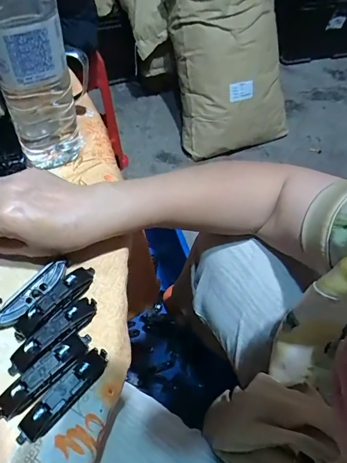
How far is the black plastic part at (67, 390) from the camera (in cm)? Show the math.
Edges: (104, 351), (17, 442)
Actual size ≈ 9.2 cm
Size in the image = √((104 − 17)² + (442 − 351)²) = 126 px
Focal length ≈ 360 px
Depth = focal length × actual size / size in the image = 360 × 9.2 / 126 = 26.3 cm
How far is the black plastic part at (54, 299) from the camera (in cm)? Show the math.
Edges: (15, 332), (93, 269)
Actual size ≈ 8.3 cm
Size in the image = √((93 − 15)² + (332 − 269)²) = 100 px
Depth = focal length × actual size / size in the image = 360 × 8.3 / 100 = 29.9 cm
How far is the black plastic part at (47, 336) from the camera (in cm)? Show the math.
Edges: (8, 370), (96, 305)
Actual size ≈ 8.6 cm
Size in the image = √((96 − 8)² + (370 − 305)²) = 109 px
Depth = focal length × actual size / size in the image = 360 × 8.6 / 109 = 28.4 cm
